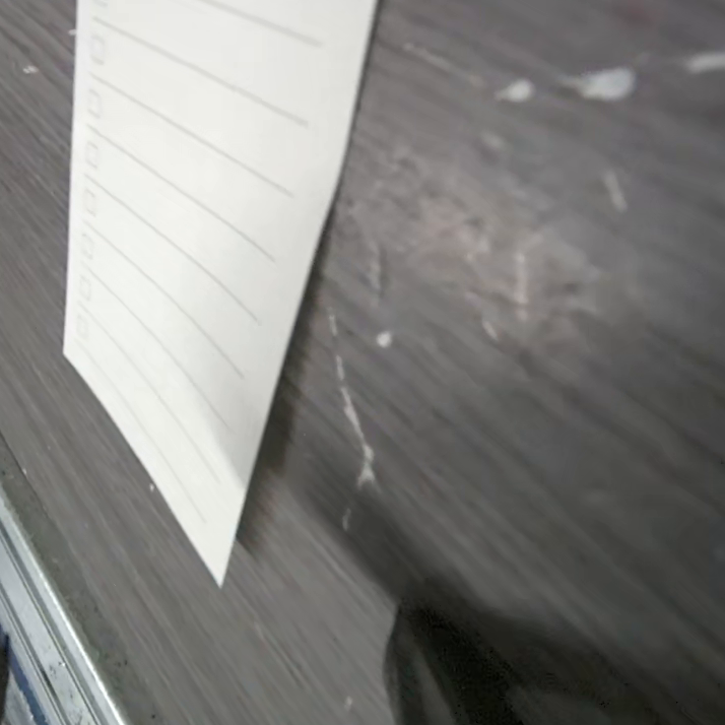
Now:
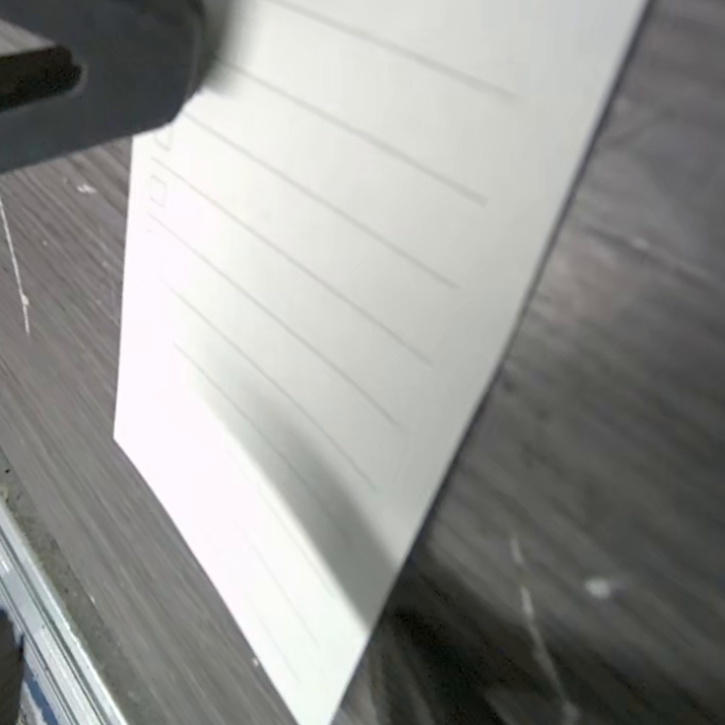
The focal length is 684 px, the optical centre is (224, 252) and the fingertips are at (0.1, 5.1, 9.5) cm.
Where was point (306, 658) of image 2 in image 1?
[194, 478]
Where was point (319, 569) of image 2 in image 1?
[202, 391]
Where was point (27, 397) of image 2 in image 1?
out of view
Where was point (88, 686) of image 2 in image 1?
[33, 586]
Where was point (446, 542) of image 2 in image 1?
[302, 357]
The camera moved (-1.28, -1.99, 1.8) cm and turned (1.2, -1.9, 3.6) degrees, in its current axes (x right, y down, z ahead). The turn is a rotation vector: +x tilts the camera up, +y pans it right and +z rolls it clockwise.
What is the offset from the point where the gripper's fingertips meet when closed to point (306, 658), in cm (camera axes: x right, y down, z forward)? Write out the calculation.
Same point in image 1: (194, 478)
Lens distortion: small
Corrected for the turn = (194, 478) rotated by (-1.2, 1.9, -3.6) degrees = (231, 495)
Shift in y = 495 - 658 = -163 px
Pixels from centre = 495 - 252 = 243 px
Depth = (focal length · move down - pixels from centre · move ahead) / shift = (684 · (-1.99) - 243 · 1.8) / (-163) = (-1361.16 - 437.4) / (-163) = -1798.56 / (-163) = 11.0 cm
Right of the camera ≈ 1.3 cm
Down from the camera ≈ 6.1 cm
Offset = (right, down, depth) - fingertips = (1.3, 6.1, 11.0) - (0.1, 5.1, 9.5) = (1.2, 1.0, 1.5) cm
Is that point where the fingertips would close? maybe
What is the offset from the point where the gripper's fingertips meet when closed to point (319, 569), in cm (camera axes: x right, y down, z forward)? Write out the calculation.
Same point in image 1: (202, 391)
Lens distortion: small
Corrected for the turn = (202, 391) rotated by (-1.2, 1.9, -3.6) degrees = (234, 406)
Shift in y = 406 - 569 = -163 px
Pixels from centre = 406 - 252 = 154 px
Depth = (focal length · move down - pixels from centre · move ahead) / shift = (684 · (-1.99) - 154 · 1.8) / (-163) = (-1361.16 - 277.2) / (-163) = -1638.36 / (-163) = 10.1 cm
Right of the camera ≈ 1.4 cm
Down from the camera ≈ 4.4 cm
Offset = (right, down, depth) - fingertips = (1.4, 4.4, 10.1) - (0.1, 5.1, 9.5) = (1.3, -0.7, 0.6) cm
Is that point where the fingertips would close? maybe
